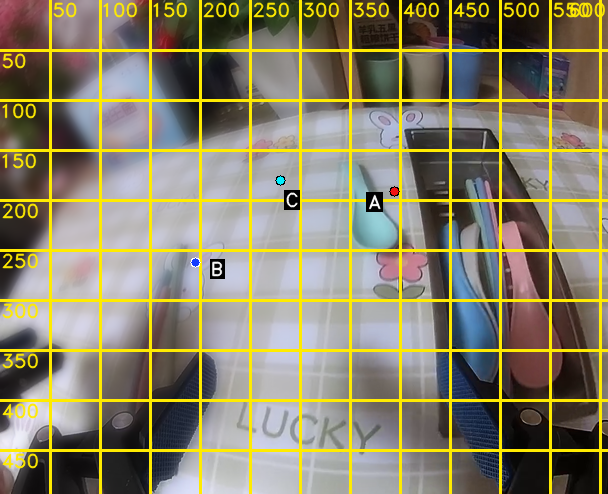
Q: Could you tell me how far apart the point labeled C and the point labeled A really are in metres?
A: About 0.133 m.
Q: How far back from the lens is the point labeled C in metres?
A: About 0.352 m.
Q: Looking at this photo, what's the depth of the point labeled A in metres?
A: About 0.291 m.
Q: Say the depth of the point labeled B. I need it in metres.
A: About 0.295 m.
